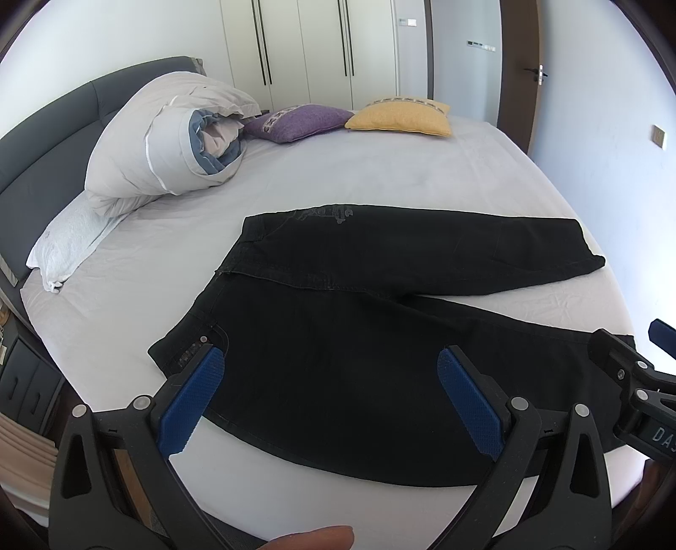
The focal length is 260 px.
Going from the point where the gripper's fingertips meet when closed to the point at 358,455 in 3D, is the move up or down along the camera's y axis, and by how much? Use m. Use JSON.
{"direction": "down", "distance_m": 0.156}

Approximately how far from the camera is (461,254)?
1.444 ft

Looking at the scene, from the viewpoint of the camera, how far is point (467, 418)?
0.266ft

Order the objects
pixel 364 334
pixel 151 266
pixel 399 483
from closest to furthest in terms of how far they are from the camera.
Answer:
pixel 399 483 → pixel 364 334 → pixel 151 266

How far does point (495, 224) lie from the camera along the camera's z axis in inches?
18.78

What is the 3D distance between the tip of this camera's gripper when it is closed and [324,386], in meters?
0.188

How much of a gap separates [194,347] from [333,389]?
22.0 centimetres

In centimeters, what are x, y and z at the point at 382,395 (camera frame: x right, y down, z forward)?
(6.0, 13.4, 27.9)

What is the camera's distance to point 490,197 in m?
0.564

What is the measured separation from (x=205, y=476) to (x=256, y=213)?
0.565 meters

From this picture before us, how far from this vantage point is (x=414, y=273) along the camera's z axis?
0.412 metres

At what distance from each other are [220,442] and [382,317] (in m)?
0.273

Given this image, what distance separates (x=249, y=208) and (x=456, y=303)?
1.770ft

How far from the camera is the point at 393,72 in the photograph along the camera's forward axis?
189.2cm

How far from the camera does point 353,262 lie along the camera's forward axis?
42.7 cm

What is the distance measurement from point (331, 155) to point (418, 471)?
0.881 metres

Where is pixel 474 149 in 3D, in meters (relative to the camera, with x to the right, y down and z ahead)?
(0.547, -0.495, 0.808)

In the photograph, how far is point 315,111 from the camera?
39.50 inches

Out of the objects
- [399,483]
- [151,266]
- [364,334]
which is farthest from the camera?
[151,266]

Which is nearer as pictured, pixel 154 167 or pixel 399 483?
pixel 399 483

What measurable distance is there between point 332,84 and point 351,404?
2.727 m

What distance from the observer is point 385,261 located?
429 millimetres

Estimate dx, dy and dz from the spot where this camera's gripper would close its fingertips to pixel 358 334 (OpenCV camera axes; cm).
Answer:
(3.6, 3.6, 20.1)

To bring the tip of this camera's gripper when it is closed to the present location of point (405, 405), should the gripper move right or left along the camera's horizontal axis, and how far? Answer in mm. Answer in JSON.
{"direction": "right", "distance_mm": 86}

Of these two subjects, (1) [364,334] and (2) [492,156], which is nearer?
(1) [364,334]

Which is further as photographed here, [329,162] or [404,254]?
[329,162]

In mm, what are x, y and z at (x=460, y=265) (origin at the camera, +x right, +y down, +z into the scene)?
(228, -25, 425)
